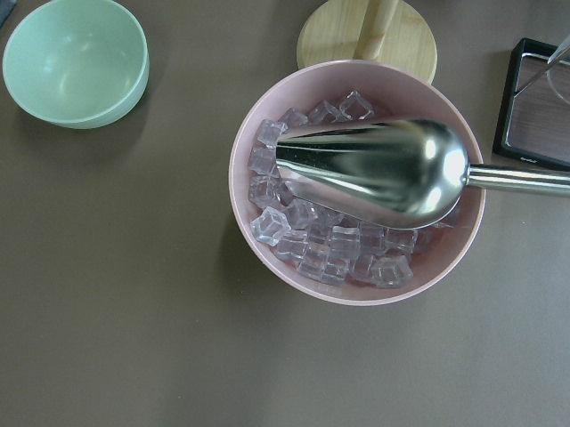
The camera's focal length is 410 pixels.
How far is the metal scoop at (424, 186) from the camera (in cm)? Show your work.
Actual size ≈ 8.1 cm
Edge pixels: (419, 119), (427, 225)
Size in the image = √((427 − 419)² + (225 − 119)²) = 106 px
Distance = focal length × actual size ÷ size in the image = 410 × 8.1 ÷ 106 = 31.3 cm
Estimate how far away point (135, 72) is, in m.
0.424
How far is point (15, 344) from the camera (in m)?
0.378
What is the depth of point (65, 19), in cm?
40.7
